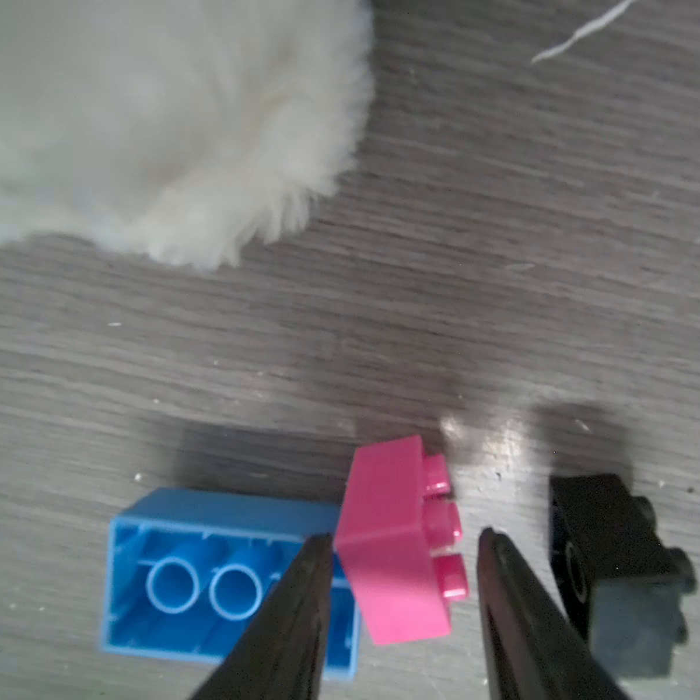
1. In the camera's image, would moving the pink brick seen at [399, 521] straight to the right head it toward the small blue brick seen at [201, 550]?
no
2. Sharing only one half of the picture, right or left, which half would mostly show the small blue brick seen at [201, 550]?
left
